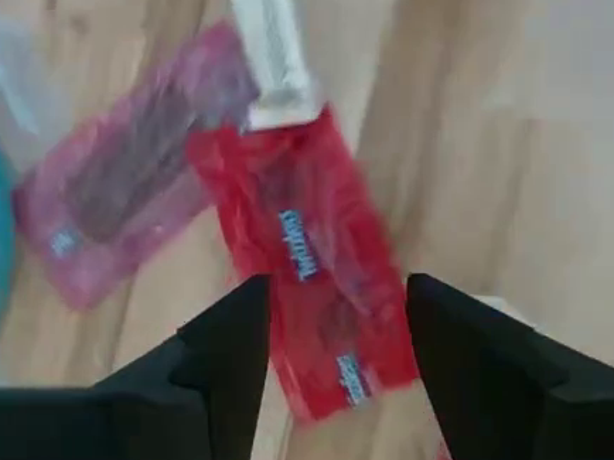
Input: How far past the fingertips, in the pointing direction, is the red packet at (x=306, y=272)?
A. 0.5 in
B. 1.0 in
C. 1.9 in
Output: C
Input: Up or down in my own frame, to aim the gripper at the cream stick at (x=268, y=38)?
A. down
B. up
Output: B
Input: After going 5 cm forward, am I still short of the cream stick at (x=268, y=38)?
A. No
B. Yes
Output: B
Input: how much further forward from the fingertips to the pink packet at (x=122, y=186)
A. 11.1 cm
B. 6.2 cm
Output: B
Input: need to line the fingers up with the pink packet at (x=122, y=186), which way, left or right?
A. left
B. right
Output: A
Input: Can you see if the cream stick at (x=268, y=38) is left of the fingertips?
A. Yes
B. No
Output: A
